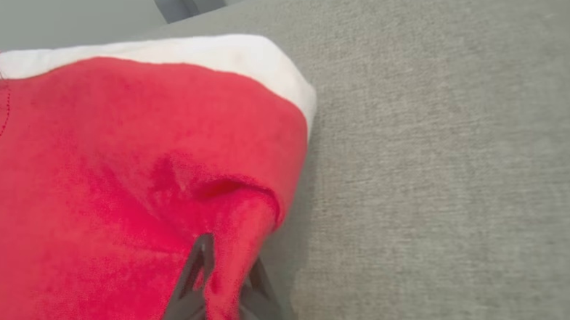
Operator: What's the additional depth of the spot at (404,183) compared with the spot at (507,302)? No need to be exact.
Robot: 0.03 m
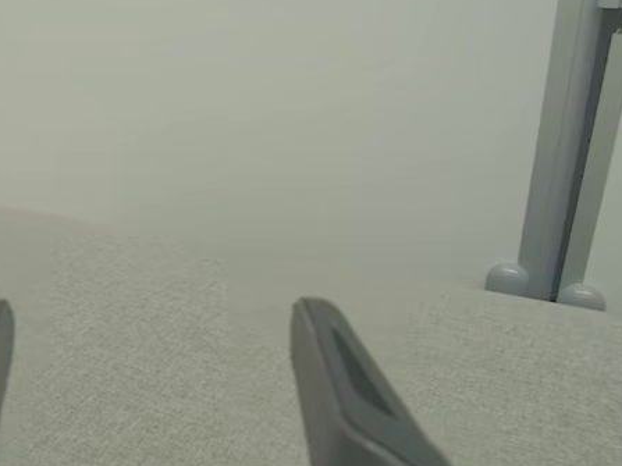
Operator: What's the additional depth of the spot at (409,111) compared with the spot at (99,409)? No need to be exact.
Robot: 0.44 m
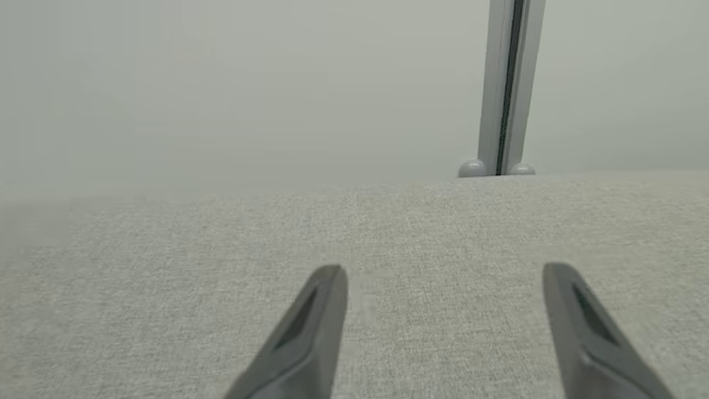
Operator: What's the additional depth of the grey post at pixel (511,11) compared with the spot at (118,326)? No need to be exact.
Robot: 0.37 m
